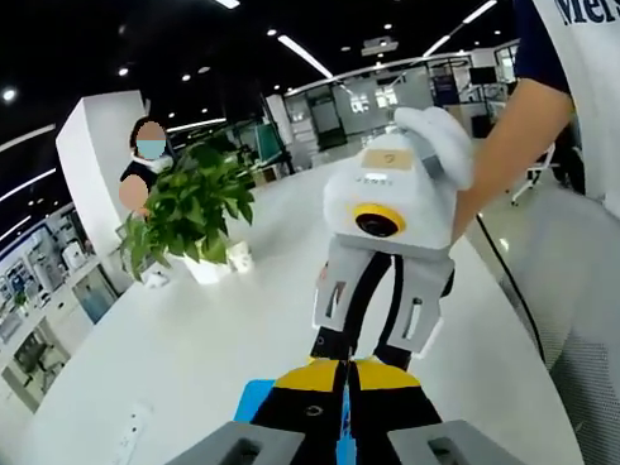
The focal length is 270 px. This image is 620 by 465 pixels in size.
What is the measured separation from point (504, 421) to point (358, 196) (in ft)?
0.85

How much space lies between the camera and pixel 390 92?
16.717 feet

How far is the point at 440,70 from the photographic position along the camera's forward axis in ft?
15.07

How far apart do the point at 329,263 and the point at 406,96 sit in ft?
19.96

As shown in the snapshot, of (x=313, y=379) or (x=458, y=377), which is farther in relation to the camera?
(x=458, y=377)

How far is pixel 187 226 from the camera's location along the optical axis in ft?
1.89

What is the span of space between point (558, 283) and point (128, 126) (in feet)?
14.87

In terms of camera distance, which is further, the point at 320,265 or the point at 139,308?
the point at 139,308

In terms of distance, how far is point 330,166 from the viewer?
1.67 metres

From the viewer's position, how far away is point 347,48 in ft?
14.30

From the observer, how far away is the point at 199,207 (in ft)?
1.71

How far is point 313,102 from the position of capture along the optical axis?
5443 mm

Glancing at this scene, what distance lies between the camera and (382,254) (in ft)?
0.56

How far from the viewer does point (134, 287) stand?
36.02 inches

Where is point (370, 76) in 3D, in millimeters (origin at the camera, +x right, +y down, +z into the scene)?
(1204, -3432, 5029)

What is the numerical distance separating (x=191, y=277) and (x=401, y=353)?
77.5 cm

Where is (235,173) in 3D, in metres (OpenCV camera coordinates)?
(-0.182, -0.143, 0.625)

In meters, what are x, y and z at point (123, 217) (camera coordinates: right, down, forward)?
(-2.179, -0.185, 2.553)

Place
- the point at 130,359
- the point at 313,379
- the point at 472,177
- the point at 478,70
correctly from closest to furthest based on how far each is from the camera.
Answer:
1. the point at 313,379
2. the point at 472,177
3. the point at 130,359
4. the point at 478,70

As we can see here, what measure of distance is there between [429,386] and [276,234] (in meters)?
0.68

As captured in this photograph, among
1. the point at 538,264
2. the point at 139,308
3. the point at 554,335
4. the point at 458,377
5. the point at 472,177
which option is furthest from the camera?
the point at 538,264

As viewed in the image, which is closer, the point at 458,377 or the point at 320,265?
the point at 458,377

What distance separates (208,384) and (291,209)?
790 mm
